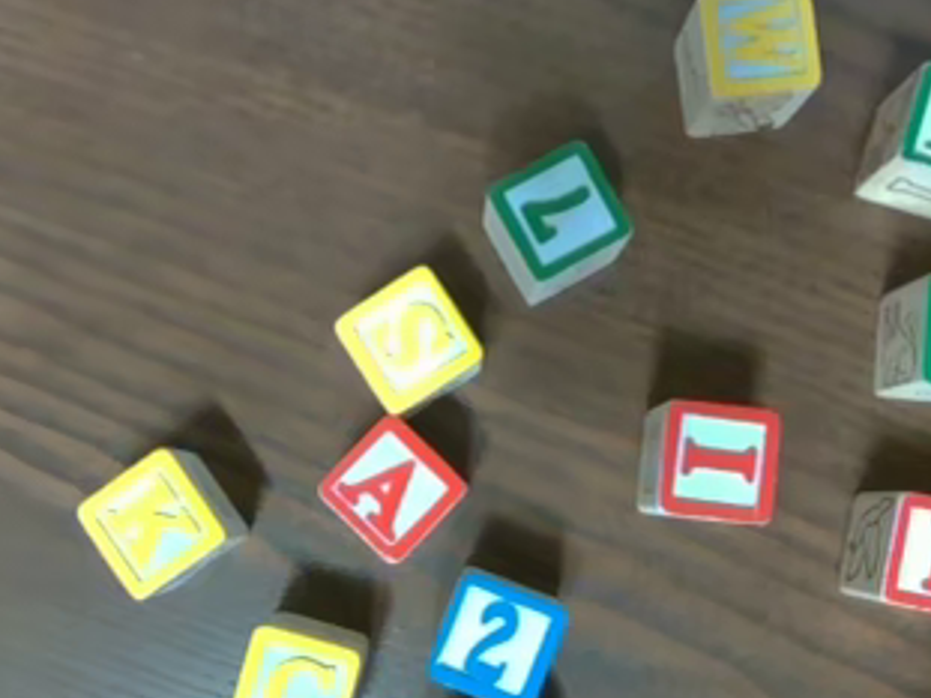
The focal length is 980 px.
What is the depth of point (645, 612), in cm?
28.5
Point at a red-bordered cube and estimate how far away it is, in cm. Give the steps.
Pixel: (393, 486)
Edge pixels: (355, 528), (433, 449)
Size in pixels = √((433 − 355)² + (528 − 449)²) = 111 px
Actual size ≈ 2.9 cm
Depth = focal length × actual size ÷ size in pixels = 980 × 2.9 ÷ 111 = 25.6 cm
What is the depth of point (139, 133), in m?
0.290
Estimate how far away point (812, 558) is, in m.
0.285
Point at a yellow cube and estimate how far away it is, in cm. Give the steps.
Pixel: (414, 349)
Edge pixels: (378, 294), (443, 391)
Size in pixels = √((443 − 378)² + (391 − 294)²) = 117 px
Actual size ≈ 3.1 cm
Depth = focal length × actual size ÷ size in pixels = 980 × 3.1 ÷ 117 = 26.0 cm
